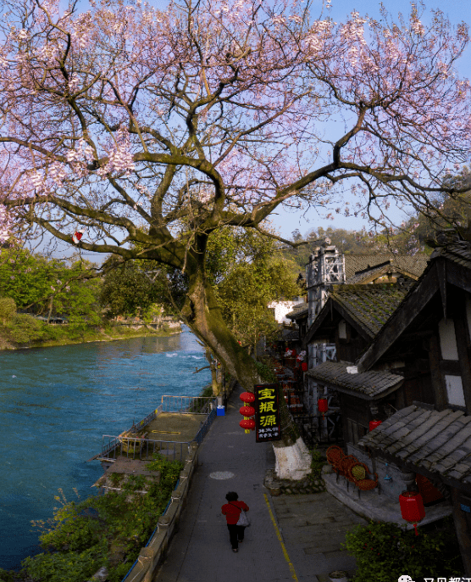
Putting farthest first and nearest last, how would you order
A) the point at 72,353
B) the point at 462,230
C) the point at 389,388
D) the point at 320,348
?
the point at 72,353 → the point at 320,348 → the point at 389,388 → the point at 462,230

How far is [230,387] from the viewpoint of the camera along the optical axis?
32.1 m

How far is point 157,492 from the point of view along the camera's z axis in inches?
541

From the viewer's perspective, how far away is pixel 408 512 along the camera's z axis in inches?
300

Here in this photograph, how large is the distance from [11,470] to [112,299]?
10.8 m

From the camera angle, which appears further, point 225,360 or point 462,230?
point 225,360

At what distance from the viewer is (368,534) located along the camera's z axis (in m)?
7.53

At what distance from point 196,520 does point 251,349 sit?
1065 inches

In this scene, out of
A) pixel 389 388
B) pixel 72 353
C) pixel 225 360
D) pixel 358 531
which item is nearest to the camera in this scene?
pixel 358 531

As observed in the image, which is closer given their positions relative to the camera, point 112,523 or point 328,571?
point 328,571

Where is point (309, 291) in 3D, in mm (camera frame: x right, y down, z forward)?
(3451, 10, 18746)

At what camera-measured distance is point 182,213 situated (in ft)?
39.6

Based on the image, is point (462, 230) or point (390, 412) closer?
point (462, 230)

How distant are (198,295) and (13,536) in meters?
13.3

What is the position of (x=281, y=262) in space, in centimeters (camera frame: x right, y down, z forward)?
(342, -211, 2974)

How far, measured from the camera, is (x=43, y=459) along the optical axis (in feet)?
78.3

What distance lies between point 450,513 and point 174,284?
20167 mm

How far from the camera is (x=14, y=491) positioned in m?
20.4

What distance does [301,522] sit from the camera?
10.9 meters

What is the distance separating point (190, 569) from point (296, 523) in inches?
130

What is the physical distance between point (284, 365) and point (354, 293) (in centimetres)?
2482

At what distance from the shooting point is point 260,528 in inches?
423

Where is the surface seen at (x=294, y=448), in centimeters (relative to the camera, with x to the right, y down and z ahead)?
(191, 509, 1325)
